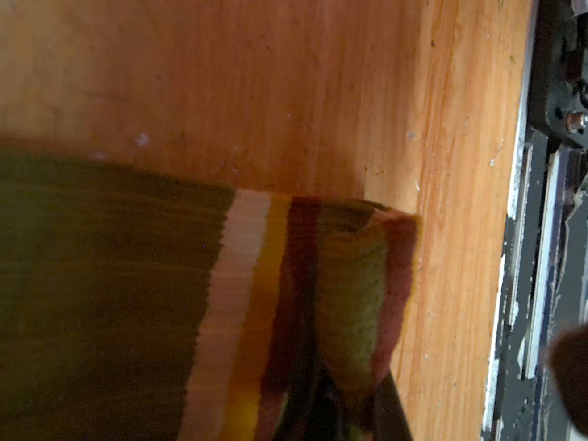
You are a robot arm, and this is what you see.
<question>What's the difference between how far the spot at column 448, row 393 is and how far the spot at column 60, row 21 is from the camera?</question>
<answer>6.4 centimeters.</answer>
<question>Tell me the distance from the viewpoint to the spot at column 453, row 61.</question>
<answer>11.5 centimeters.</answer>
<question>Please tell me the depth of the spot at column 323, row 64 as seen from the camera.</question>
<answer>9.3 centimeters.</answer>
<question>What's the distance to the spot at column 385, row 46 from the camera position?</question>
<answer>10.1 centimeters.</answer>
